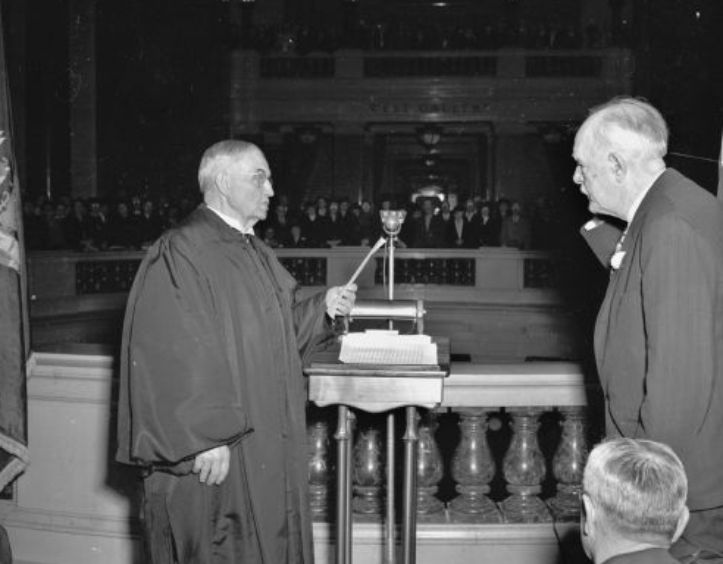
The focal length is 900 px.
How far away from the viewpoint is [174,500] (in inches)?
128

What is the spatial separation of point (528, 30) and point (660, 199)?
2180 cm

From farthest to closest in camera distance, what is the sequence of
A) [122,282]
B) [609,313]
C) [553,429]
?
[122,282]
[553,429]
[609,313]

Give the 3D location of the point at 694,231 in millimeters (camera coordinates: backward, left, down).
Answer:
(-2427, -908, -138)

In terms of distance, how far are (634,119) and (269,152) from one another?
22139 millimetres

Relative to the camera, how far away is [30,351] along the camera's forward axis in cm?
426

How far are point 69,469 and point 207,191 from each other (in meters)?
1.96

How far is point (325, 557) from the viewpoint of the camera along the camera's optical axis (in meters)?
4.35

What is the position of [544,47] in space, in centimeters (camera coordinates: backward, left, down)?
(-2300, -473, -607)

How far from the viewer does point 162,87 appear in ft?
75.6

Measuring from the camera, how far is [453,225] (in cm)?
1851

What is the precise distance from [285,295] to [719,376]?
1753 mm

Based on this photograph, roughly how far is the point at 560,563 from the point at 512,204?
15.5m

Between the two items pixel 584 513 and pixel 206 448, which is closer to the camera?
pixel 584 513

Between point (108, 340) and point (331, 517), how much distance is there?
10.9 m

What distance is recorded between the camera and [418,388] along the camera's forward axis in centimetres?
327

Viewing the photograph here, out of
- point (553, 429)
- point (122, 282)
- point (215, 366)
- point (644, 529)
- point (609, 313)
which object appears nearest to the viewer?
point (644, 529)

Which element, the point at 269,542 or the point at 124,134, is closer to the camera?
the point at 269,542

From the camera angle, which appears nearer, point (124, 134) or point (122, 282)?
point (122, 282)

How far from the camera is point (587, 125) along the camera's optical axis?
2636 mm

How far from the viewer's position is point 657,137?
2.62 meters

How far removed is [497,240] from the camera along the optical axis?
18392 mm

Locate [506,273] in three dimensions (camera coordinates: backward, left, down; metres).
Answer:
(-17.11, -2.77, -0.16)
